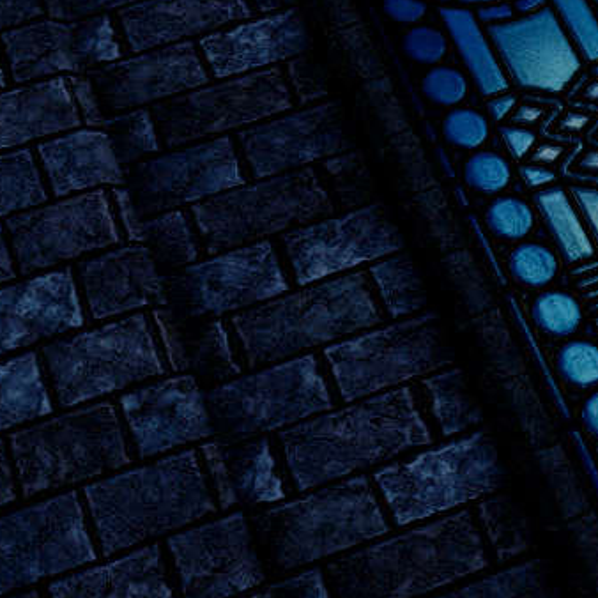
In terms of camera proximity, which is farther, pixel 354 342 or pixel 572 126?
pixel 572 126

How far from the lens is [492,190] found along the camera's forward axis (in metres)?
1.93

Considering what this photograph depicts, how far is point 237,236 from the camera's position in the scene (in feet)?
5.85

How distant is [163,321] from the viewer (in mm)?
1462

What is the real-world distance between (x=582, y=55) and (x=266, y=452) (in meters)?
1.70

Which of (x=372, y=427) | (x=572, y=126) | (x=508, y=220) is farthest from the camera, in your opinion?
(x=572, y=126)

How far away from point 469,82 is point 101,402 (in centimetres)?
158

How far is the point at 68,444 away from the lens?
4.28 ft

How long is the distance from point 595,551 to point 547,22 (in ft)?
5.68

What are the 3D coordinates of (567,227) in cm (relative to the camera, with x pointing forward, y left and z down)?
(191, -83, -20)

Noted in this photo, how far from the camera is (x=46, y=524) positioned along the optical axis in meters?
1.23

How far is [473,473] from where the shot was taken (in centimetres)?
157

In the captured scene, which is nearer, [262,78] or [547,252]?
[547,252]

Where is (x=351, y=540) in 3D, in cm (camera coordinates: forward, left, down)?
(147, -14, 66)

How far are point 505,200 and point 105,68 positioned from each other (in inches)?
53.2

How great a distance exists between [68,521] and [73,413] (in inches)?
10.3

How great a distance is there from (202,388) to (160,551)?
1.63 feet

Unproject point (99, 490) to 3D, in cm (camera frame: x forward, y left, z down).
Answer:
(127, 48, 46)

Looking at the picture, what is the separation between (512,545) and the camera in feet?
4.93

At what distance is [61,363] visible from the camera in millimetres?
1377

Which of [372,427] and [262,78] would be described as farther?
[262,78]

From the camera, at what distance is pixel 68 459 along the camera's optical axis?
4.23ft

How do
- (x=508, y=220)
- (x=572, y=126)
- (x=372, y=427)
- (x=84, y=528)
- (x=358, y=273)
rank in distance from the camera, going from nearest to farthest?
(x=84, y=528)
(x=372, y=427)
(x=358, y=273)
(x=508, y=220)
(x=572, y=126)
